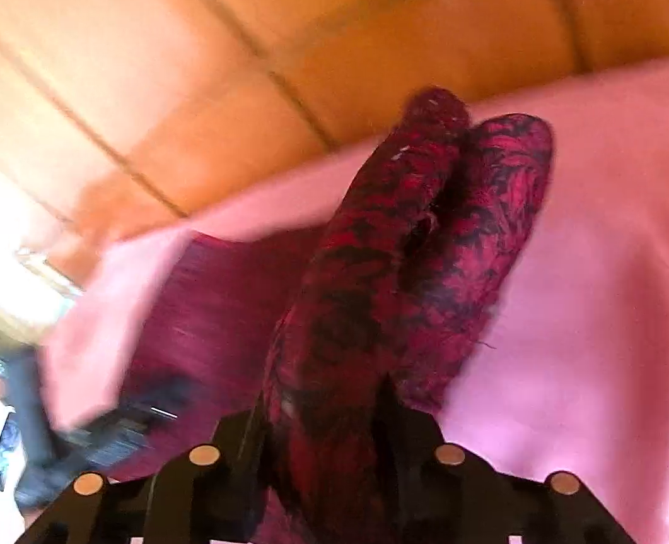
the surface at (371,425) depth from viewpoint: 0.090m
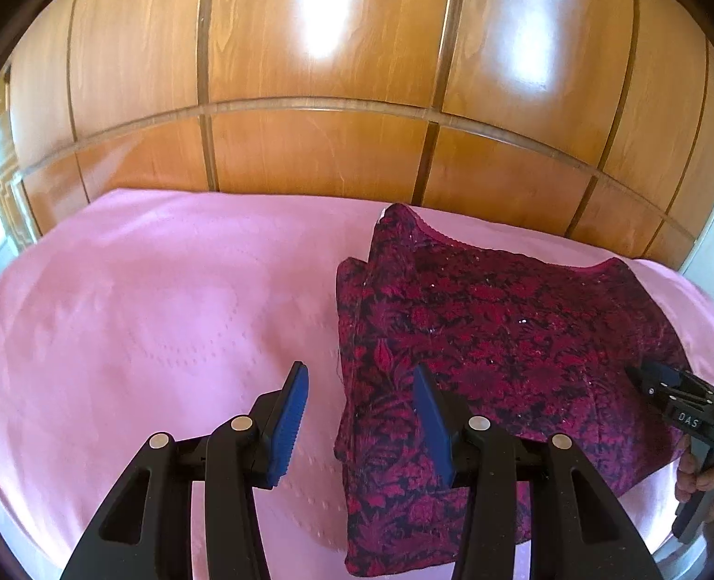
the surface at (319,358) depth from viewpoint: 0.223m
